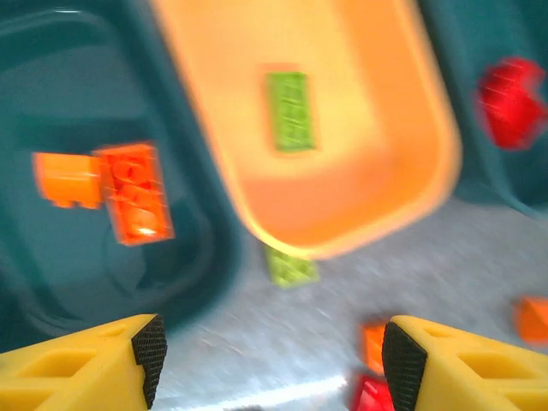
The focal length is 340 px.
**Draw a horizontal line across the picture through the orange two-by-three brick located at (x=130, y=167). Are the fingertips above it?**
No.

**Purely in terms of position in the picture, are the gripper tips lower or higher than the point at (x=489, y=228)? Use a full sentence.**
In the picture, the gripper tips appear lower than the point at (x=489, y=228).

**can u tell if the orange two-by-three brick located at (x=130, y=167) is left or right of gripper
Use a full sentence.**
The side of the gripper that the orange two-by-three brick located at (x=130, y=167) is on is the left.

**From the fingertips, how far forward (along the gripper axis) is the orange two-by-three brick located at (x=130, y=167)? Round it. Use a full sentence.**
Ignoring sideways offset, the orange two-by-three brick located at (x=130, y=167) is ahead of the fingertips along the gripper's axis by 13 centimeters.

